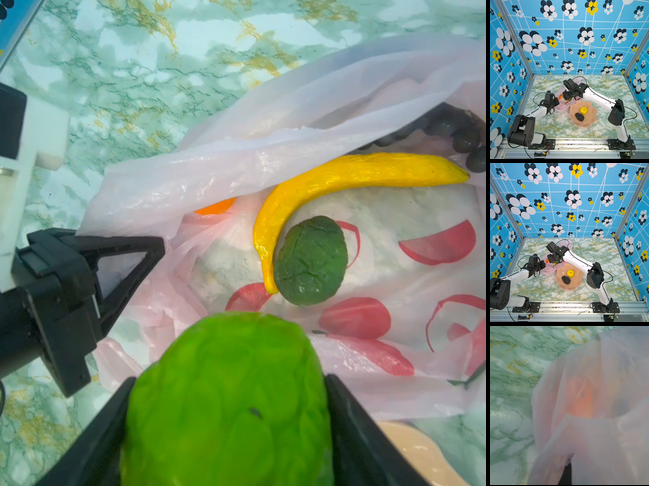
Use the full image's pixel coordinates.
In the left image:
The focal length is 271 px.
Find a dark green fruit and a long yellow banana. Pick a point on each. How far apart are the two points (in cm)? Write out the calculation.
Dark green fruit: at (311, 260), depth ≈ 21.1 cm
Long yellow banana: at (342, 176), depth ≈ 23.3 cm
Difference across the image ≈ 7.3 cm
Depth difference = 23.3 - 21.1 = 2.2 cm
Total distance = sqrt(difference across the image^2 + depth difference^2) = sqrt(7.3^2 + 2.2^2) = 7.6 cm
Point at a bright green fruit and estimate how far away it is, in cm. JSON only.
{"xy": [225, 424], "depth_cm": 6.3}
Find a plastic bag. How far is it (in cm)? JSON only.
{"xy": [279, 142], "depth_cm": 13.8}
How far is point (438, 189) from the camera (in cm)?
24.7
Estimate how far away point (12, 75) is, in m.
0.338
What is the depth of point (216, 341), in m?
0.077
